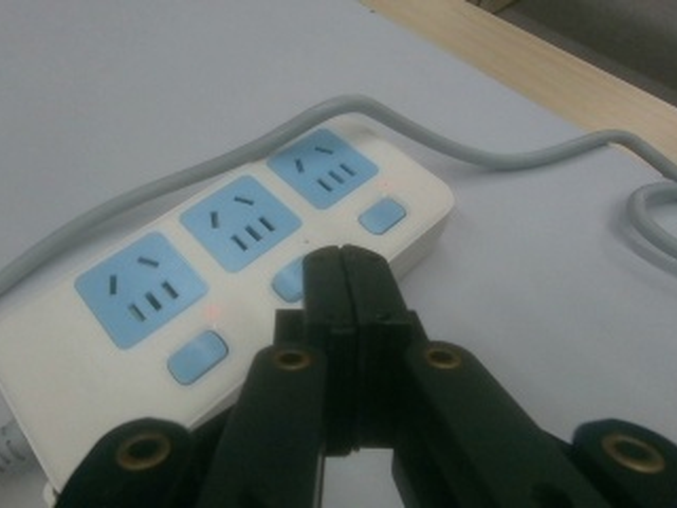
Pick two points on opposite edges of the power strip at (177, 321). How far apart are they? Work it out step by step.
Actual size ≈ 16.4 cm
Endpoints: (19, 420), (423, 168)
Apparent size = √((423 - 19)² + (420 - 168)²) = 476 px
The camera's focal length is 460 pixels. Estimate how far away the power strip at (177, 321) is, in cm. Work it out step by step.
Distance from the camera = focal length × actual size / apparent size = 460 × 16.4 / 476 = 15.8 cm
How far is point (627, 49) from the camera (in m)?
1.493
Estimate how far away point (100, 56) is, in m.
0.269
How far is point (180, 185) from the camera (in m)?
0.196
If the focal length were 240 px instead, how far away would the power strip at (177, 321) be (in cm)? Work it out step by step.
Distance from the camera = focal length × actual size / apparent size = 240 × 16.4 / 476 = 8.3 cm
